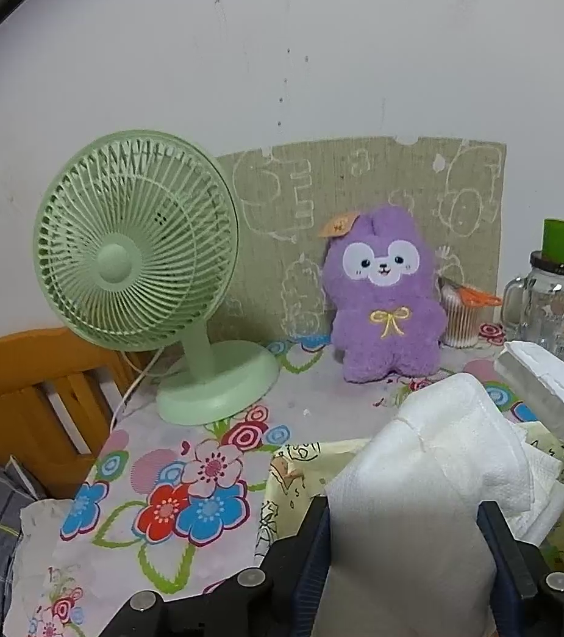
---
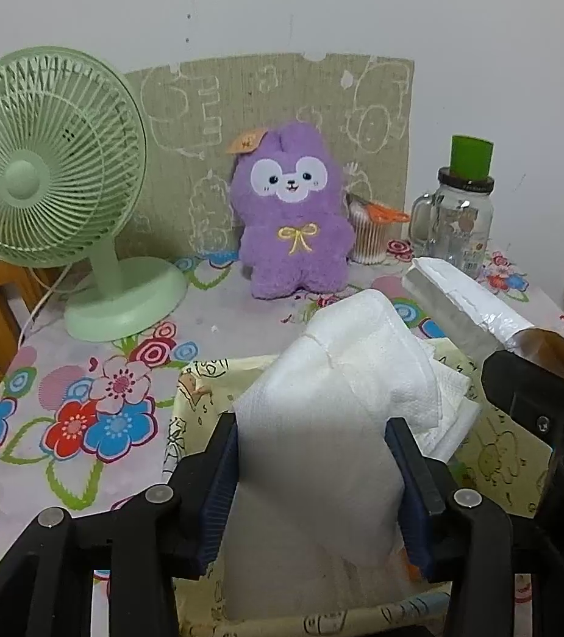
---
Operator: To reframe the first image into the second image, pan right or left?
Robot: Right
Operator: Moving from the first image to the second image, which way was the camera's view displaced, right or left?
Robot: Right
